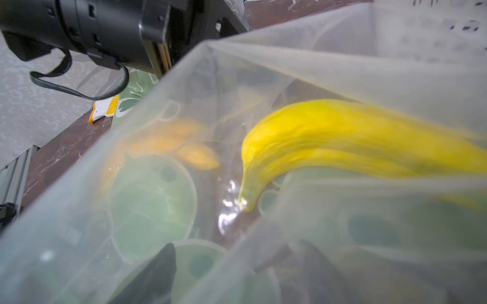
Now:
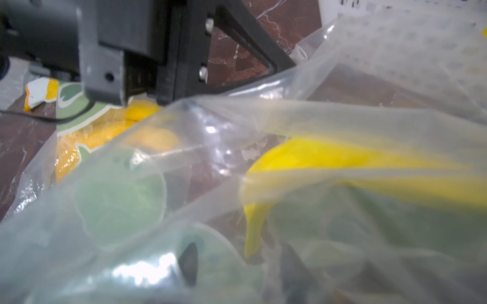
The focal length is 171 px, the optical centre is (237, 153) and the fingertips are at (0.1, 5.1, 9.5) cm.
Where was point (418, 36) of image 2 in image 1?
out of view
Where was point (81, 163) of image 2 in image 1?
[123, 167]
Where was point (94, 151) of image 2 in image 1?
[136, 157]
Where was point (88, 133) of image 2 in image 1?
[135, 141]
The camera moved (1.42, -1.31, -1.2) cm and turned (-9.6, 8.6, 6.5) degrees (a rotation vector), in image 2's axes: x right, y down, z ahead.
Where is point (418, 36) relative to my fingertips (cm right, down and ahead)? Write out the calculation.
Match in image 1: out of view, so can't triangulate
Depth: about 11.8 cm
Right of the camera: about 12.5 cm
Down from the camera: about -7.5 cm
Offset = (right, down, depth) - fingertips = (12.5, -7.5, 11.8) - (0.1, 5.1, 9.5) = (12.4, -12.6, 2.3) cm
Between the fingers? no
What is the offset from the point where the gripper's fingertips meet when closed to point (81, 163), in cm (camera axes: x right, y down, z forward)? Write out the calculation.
Match in image 1: (123, 167)
Lens distortion: small
Corrected for the turn = (123, 167) rotated by (9.6, -8.6, -6.5) degrees = (83, 154)
Parallax in y = 154 - 163 = -9 px, too small to triangulate
Depth: about 18.7 cm
Right of the camera = (x - centre x) * depth / focal length = (81 - 237) * 18.7 / 171 = -17.1 cm
Down from the camera = (y - centre y) * depth / focal length = (163 - 153) * 18.7 / 171 = 1.1 cm
Offset = (right, down, depth) - fingertips = (-17.1, 1.1, 18.7) - (0.1, 5.1, 9.5) = (-17.2, -4.0, 9.2) cm
Between the fingers? no
